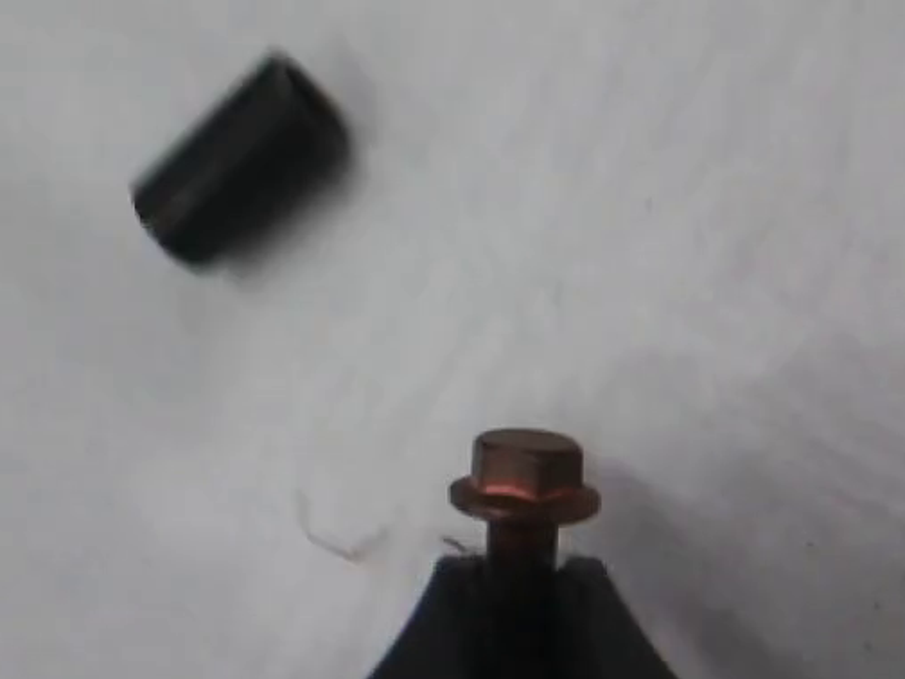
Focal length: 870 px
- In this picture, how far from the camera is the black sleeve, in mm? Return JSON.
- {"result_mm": 132}
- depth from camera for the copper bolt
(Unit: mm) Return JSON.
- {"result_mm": 104}
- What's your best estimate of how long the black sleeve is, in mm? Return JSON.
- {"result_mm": 36}
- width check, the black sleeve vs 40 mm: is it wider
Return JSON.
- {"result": false}
